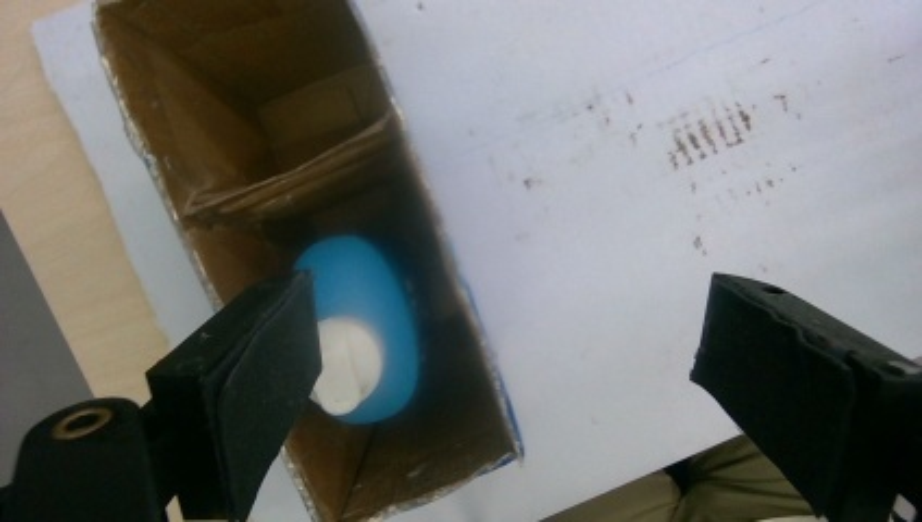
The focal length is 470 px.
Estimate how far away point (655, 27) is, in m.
0.36
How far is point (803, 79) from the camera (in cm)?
37.1
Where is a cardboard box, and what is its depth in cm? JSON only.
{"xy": [259, 114], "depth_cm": 34.9}
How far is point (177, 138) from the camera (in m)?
0.22
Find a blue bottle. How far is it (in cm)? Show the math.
Location: (366, 320)
Edge pixels: (348, 235), (373, 420)
Size in pixels = sqrt((373 - 348)^2 + (420 - 235)^2) = 187 px
Actual size: about 8.0 cm
Distance from the camera = focal length * actual size / size in pixels = 470 * 8.0 / 187 = 20.1 cm
